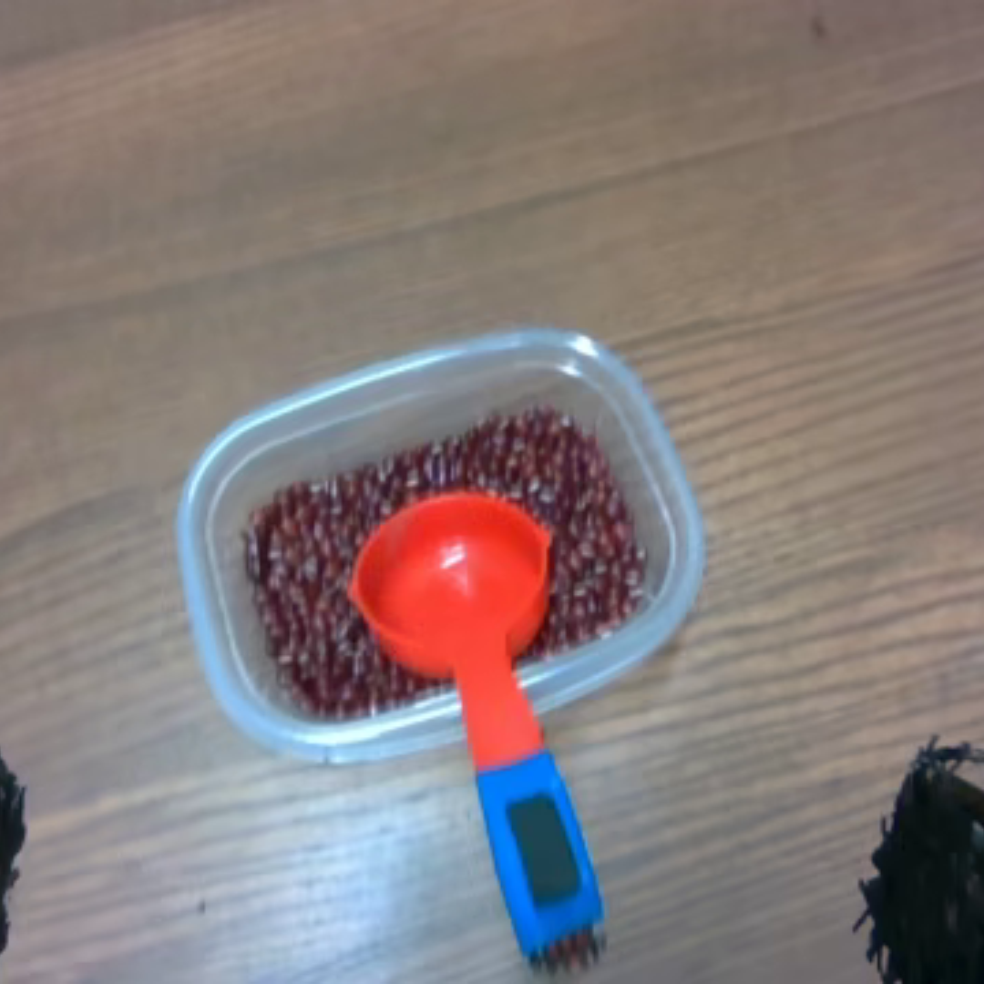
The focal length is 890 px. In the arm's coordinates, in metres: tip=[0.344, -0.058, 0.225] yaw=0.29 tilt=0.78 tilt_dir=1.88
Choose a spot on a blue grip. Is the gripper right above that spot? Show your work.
Blue grip: pixel (542, 865)
Where the gripper would land: (472, 816)
Error right in the image ≈ 0.017 m
Error up in the image ≈ -0.010 m
Image right, in the arm's axes = (cos(yaw), sin(yaw)) = (cos(0.29), sin(0.29)) = (0.958, 0.286)
Image up, in the arm's axes = (-sin(yaw), cos(yaw)) = (-0.286, 0.958)
Move = error right · image right + error up · image up = 0.017 · (0.958, 0.286) + (-0.010) · (-0.286, 0.958) = (0.019, -0.005) m
Goal = tip + move = (0.344, -0.058) + (0.019, -0.005) = (0.363, -0.063) m
Distance to move = √(0.019² + (-0.005)²) = 0.01965 m
Lined up (within 0.02 m)? 0.01965 < 0.02, so yes
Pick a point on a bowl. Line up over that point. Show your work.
Bowl: pixel (408, 400)
Where the gripper would land: (472, 816)
Error right in the image ≈ -0.024 m
Error up in the image ≈ 0.134 m
Image right, in the arm's axes = (cos(yaw), sin(yaw)) = (cos(0.29), sin(0.29)) = (0.958, 0.286)
Image up, in the arm's axes = (-sin(yaw), cos(yaw)) = (-0.286, 0.958)
Move = error right · image right + error up · image up = -0.024 · (0.958, 0.286) + 0.134 · (-0.286, 0.958) = (-0.061, 0.122) m
Goal = tip + move = (0.344, -0.058) + (-0.061, 0.122) = (0.283, 0.064) m
Distance to move = √((-0.061)² + 0.122²) = 0.136 m
Lined up before the move (within 0.02 m)? 0.136 ≥ 0.02, so no
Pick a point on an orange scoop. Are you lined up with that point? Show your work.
Orange scoop: pixel (452, 558)
Where the gripper would land: (472, 816)
Error right in the image ≈ -0.009 m
Error up in the image ≈ 0.086 m
Image right, in the arm's axes = (cos(yaw), sin(yaw)) = (cos(0.29), sin(0.29)) = (0.958, 0.286)
Image up, in the arm's axes = (-sin(yaw), cos(yaw)) = (-0.286, 0.958)
Move = error right · image right + error up · image up = -0.009 · (0.958, 0.286) + 0.086 · (-0.286, 0.958) = (-0.033, 0.080) m
Goal = tip + move = (0.344, -0.058) + (-0.033, 0.080) = (0.311, 0.022) m
Distance to move = √((-0.033)² + 0.080²) = 0.087 m
Lined up (within 0.02 m)? 0.087 ≥ 0.02, so no
